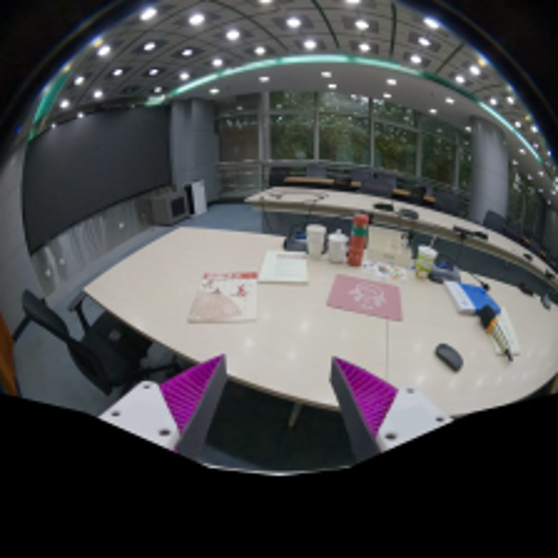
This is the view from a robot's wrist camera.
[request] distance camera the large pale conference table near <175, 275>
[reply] 86.3 cm.
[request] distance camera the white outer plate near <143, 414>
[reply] 6.8 cm.
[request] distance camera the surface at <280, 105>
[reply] 404.1 cm.
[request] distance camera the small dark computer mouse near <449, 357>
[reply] 42.9 cm.
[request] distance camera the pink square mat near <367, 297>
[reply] 71.3 cm.
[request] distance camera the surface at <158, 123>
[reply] 308.6 cm.
